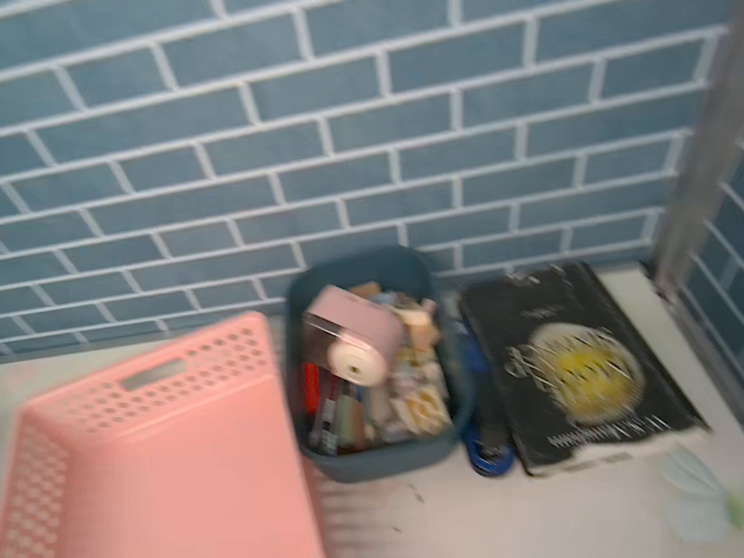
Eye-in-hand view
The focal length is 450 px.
To push the black book off the farther of the photo's left and right edges, which side of it do I poke, left or right?
Right

Which vertical edge of the picture, left or right, is nearest to the black book?
Right

